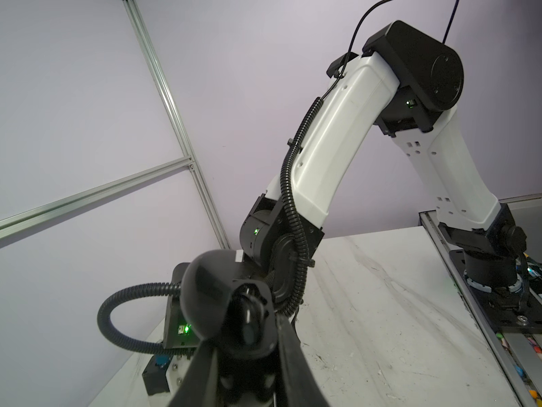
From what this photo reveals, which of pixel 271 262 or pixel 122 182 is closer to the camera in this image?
pixel 271 262

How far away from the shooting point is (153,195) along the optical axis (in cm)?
72.7

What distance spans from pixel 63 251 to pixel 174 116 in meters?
0.574

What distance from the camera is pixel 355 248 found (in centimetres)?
69.1

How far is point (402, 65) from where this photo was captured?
0.245 metres

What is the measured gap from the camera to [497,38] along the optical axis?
1.864 ft

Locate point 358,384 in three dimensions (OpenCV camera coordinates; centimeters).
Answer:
(13.0, 25.5, 36.0)

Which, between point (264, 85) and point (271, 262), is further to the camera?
point (264, 85)

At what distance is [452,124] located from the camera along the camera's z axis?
0.969ft

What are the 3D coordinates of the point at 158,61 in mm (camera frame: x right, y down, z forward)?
(-421, -496, 811)

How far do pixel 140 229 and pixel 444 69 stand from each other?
0.739m

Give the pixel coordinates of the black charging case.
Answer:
[211, 295]

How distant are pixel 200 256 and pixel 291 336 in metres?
0.054

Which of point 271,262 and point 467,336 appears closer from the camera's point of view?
point 271,262

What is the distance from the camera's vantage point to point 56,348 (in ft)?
1.453

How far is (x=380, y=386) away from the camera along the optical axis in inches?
13.79

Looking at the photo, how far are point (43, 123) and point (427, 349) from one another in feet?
2.817

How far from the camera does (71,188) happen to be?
509 mm
